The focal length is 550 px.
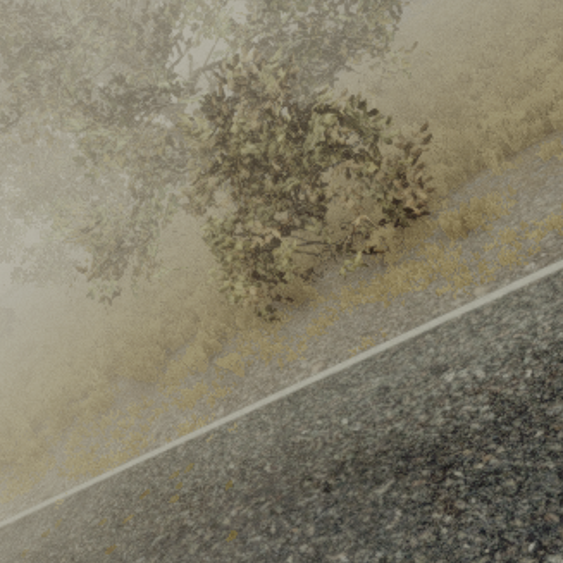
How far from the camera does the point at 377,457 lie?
5.03 m

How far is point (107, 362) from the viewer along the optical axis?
11506 mm

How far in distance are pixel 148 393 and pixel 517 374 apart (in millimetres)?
6245

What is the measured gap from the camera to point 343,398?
605 centimetres

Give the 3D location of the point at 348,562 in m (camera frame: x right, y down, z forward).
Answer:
(0.48, 2.13, 4.23)

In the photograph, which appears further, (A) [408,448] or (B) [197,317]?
(B) [197,317]

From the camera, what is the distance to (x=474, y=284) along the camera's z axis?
690 centimetres

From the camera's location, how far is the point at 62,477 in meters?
8.57

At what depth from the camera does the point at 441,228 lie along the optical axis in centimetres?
851

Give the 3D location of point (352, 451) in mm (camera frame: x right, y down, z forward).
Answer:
(610, 1594, 5255)

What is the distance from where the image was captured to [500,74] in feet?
40.4

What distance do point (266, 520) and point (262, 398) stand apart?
7.00 ft

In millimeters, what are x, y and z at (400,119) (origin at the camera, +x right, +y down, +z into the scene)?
(2454, -3518, 13104)

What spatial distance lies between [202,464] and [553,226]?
483cm

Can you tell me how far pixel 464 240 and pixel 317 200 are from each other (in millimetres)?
1976

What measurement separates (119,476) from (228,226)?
3805 mm

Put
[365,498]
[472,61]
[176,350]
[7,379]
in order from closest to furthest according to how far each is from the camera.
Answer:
[365,498] < [176,350] < [472,61] < [7,379]

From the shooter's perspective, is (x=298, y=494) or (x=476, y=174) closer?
(x=298, y=494)

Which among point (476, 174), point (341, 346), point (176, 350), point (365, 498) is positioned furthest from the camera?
point (176, 350)

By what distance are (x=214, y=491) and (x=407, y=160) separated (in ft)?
16.7

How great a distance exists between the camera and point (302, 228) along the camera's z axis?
9343 millimetres

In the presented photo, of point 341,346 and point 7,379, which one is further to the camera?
point 7,379

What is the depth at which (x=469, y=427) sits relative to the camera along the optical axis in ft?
15.7
